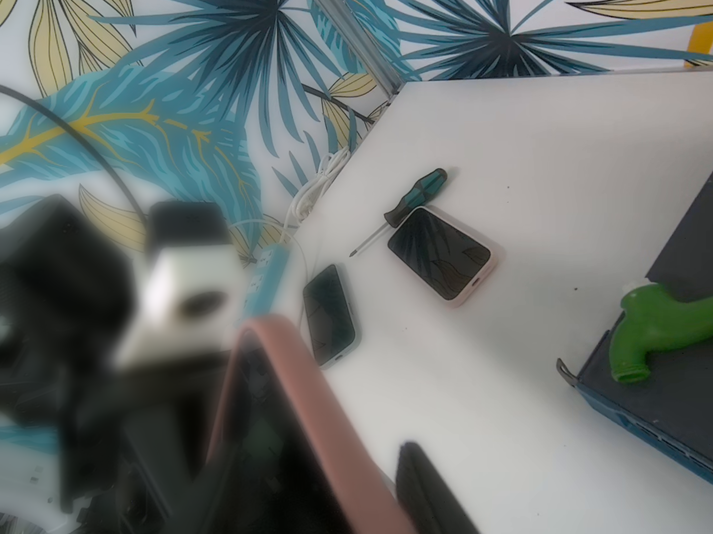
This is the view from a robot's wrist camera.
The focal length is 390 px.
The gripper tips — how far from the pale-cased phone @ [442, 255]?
408 millimeters
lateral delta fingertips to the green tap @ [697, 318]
right: 230 millimeters
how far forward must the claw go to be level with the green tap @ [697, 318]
131 millimeters
